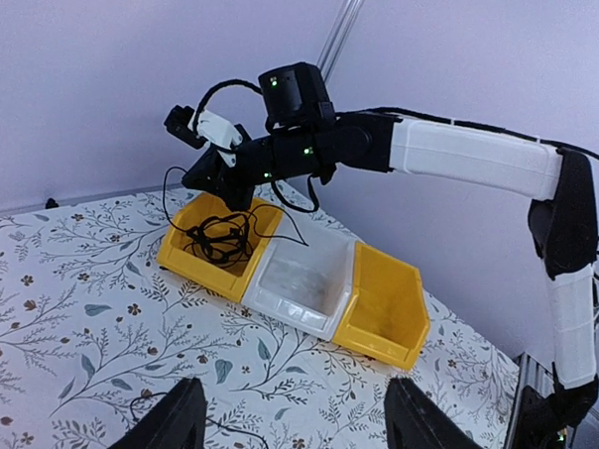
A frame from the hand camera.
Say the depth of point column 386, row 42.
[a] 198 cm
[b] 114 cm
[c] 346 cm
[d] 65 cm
[d]
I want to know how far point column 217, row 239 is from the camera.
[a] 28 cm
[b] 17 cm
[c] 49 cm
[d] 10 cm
[c]
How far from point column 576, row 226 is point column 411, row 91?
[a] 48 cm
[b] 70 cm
[a]
